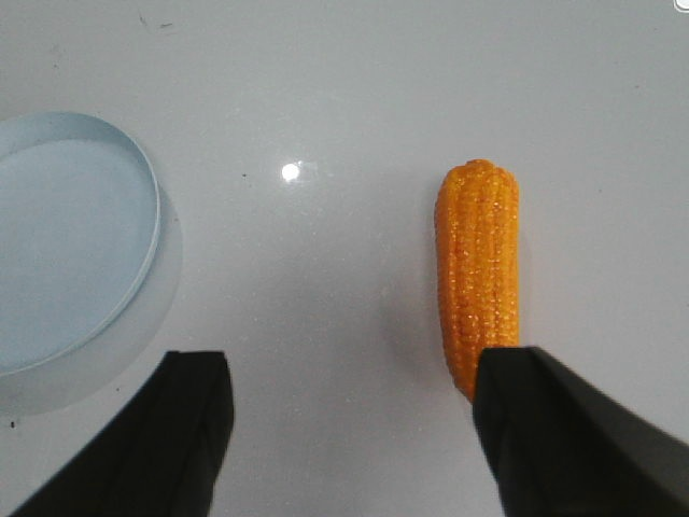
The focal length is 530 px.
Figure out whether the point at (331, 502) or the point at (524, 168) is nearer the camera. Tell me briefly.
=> The point at (331, 502), it seems.
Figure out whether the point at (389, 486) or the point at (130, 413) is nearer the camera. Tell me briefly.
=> The point at (130, 413), it seems.
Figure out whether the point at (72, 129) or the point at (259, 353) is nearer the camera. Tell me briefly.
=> The point at (259, 353), it seems.
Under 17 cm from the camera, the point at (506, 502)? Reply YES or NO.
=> YES
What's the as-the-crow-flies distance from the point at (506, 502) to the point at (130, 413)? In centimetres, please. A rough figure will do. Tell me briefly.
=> Approximately 7 cm.
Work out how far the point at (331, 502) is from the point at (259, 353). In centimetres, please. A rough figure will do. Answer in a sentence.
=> That's roughly 9 cm.
